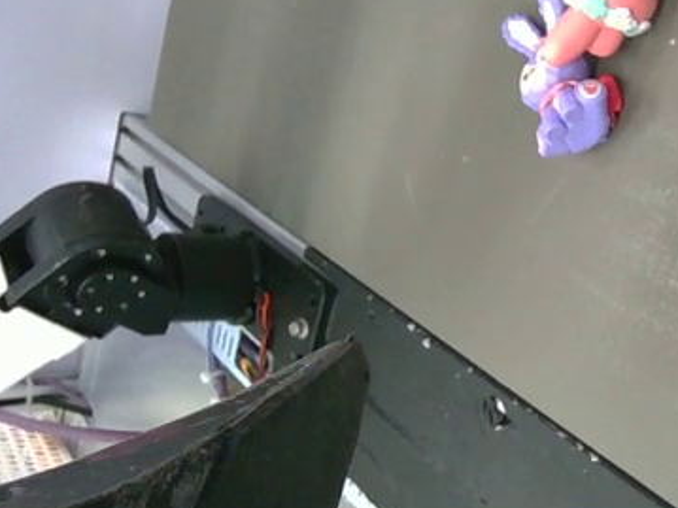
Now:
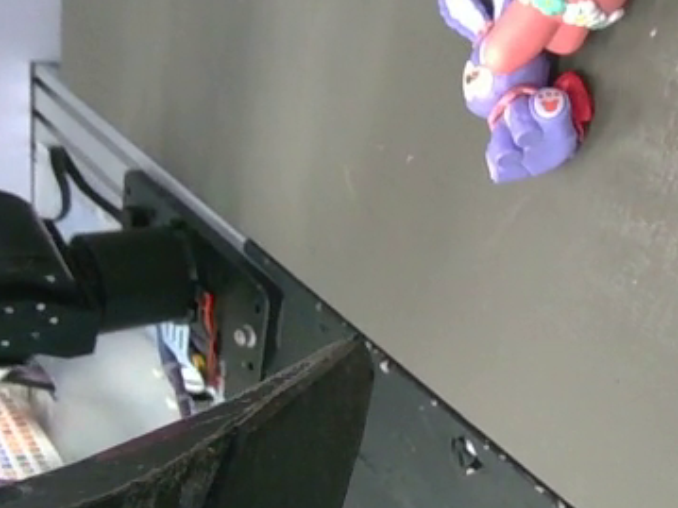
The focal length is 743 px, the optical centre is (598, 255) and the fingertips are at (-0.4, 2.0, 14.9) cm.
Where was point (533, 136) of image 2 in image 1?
[576, 113]
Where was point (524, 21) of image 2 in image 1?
[575, 24]
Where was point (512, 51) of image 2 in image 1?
[564, 48]
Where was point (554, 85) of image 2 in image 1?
[594, 78]
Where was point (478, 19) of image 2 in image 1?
[534, 39]
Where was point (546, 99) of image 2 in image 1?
[588, 86]
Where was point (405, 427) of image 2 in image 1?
[440, 396]
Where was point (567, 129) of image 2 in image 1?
[603, 111]
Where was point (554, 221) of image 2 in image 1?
[587, 197]
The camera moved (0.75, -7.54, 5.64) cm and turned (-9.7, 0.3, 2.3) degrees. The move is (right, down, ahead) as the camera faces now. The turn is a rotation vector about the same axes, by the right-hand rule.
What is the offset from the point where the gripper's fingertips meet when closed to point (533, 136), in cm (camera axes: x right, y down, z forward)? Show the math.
Same point in image 1: (576, 113)
Lens distortion: small
Without the rotation = (576, 113) rotated by (9.7, -0.3, -2.3) degrees = (562, -22)
Parallax in y = -22 - 136 = -158 px
Pixels from centre = -22 - 255 = -277 px
Depth = (focal length * move down - pixels from centre * move ahead) / parallax = (743 * (-7.54) - (-277) * 5.64) / (-158) = (-5602.22 - (-1562.28)) / (-158) = -4039.94 / (-158) = 25.6 cm
Right of the camera = (x - centre x) * depth / focal length = (533 - 598) * 25.6 / 743 = -2.2 cm
Down from the camera = (y - centre y) * depth / focal length = (136 - 255) * 25.6 / 743 = -4.1 cm
Offset = (right, down, depth) - fingertips = (-2.2, -4.1, 25.6) - (-0.4, 2.0, 14.9) = (-1.8, -6.1, 10.7) cm
If I closed now, would that point be between the fingertips? no
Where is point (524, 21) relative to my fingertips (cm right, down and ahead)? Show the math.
Same point in image 1: (575, 24)
Lens distortion: small
Without the rotation = (575, 24) rotated by (9.7, -0.3, -2.3) degrees = (557, -122)
Parallax in y = -122 - 21 = -143 px
Pixels from centre = -122 - 255 = -377 px
Depth = (focal length * move down - pixels from centre * move ahead) / parallax = (743 * (-7.54) - (-377) * 5.64) / (-143) = (-5602.22 - (-2126.28)) / (-143) = -3475.94 / (-143) = 24.3 cm
Right of the camera = (x - centre x) * depth / focal length = (524 - 598) * 24.3 / 743 = -2.4 cm
Down from the camera = (y - centre y) * depth / focal length = (21 - 255) * 24.3 / 743 = -7.7 cm
Offset = (right, down, depth) - fingertips = (-2.4, -7.7, 24.3) - (-0.4, 2.0, 14.9) = (-2.0, -9.7, 9.4) cm
If I closed now, would that point be between the fingertips? no
